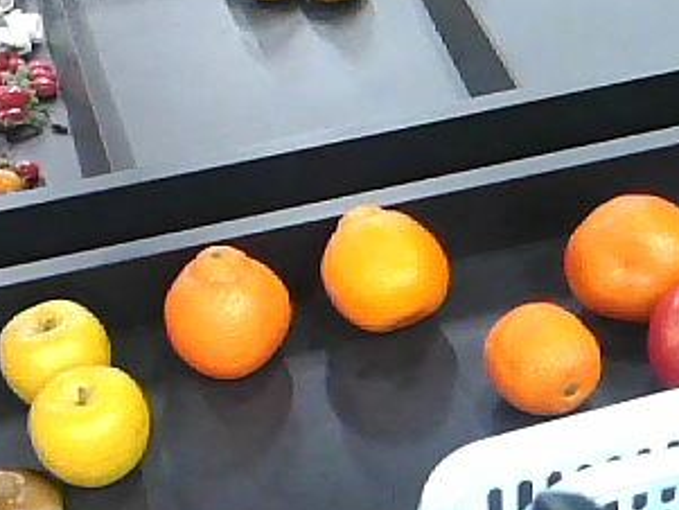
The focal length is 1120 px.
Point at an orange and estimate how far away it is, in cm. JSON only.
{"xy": [224, 308], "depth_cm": 78.1}
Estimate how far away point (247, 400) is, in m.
0.805
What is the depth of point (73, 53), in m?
1.205
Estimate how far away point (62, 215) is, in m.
0.930
